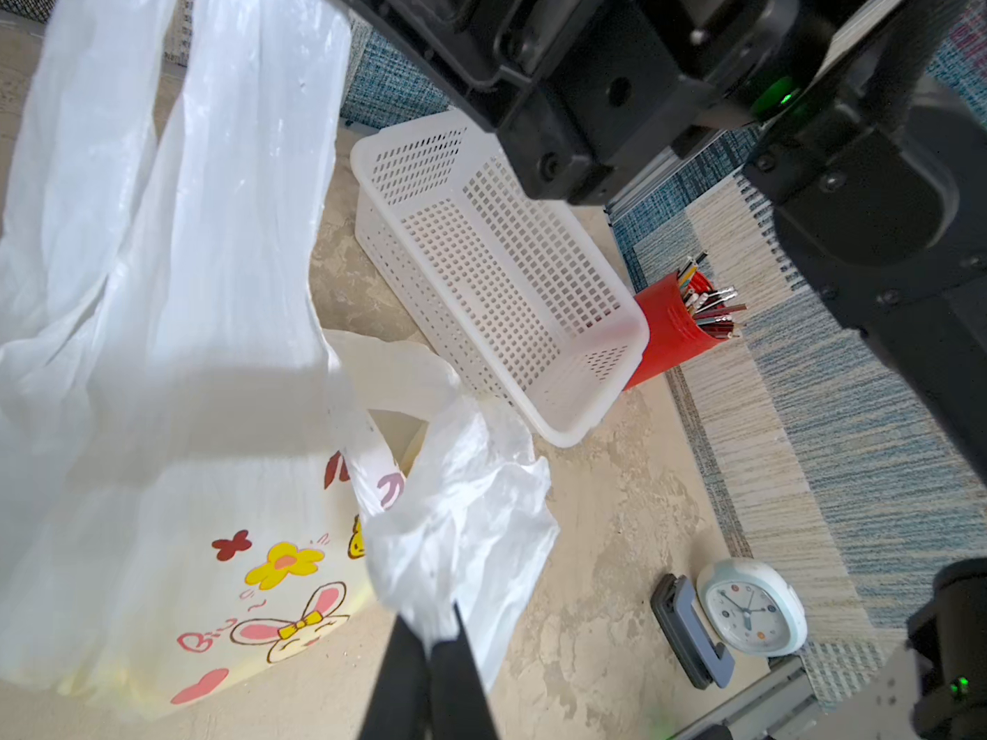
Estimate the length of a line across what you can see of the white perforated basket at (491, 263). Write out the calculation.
True size ~ 35.7 cm
Opposite edges: (392, 127), (602, 416)
Size in pixels = sqrt((602 - 392)**2 + (416 - 127)**2) = 357 px
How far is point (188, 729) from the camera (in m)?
0.31
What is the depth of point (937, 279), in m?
0.15
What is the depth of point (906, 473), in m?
0.58
